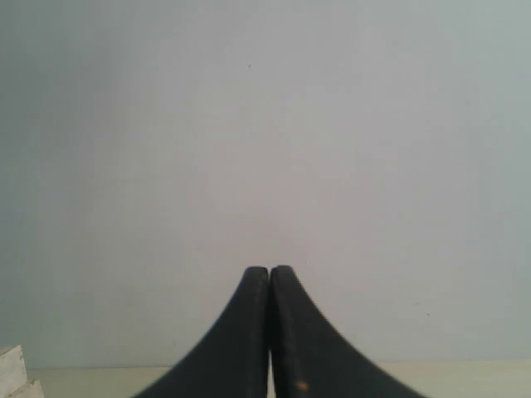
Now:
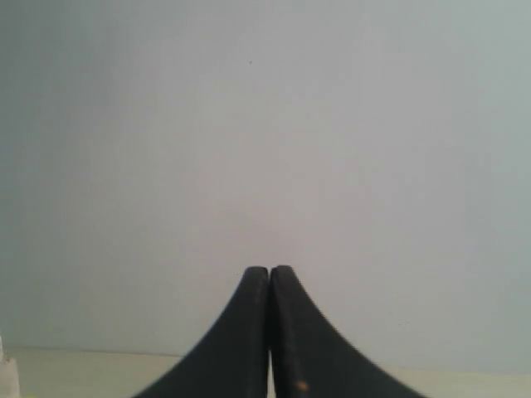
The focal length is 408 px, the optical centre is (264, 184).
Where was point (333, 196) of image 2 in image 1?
[340, 195]
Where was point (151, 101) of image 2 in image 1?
[153, 115]
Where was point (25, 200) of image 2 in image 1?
[37, 221]
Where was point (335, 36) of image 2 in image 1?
[330, 36]
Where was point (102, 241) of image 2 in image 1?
[115, 257]
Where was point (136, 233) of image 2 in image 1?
[148, 246]
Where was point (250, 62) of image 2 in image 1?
[247, 68]
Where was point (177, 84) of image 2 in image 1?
[177, 95]
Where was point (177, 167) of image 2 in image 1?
[183, 178]
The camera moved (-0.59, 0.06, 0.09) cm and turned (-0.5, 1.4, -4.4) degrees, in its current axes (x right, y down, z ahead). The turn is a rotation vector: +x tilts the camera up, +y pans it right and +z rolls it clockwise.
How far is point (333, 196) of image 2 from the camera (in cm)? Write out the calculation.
Same point in image 1: (340, 195)
Lens distortion: small
Without the rotation = (340, 195) rotated by (0.5, -1.4, 4.4) degrees = (329, 197)
Parallax in x = 329 − 333 = -4 px, too small to triangulate
Depth ≈ 68.0 cm
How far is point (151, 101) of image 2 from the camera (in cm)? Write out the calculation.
Same point in image 1: (153, 115)
Lens distortion: small
Without the rotation = (153, 115) rotated by (0.5, -1.4, 4.4) degrees = (148, 102)
Parallax in x = 148 − 151 = -3 px, too small to triangulate
Depth ≈ 68.6 cm
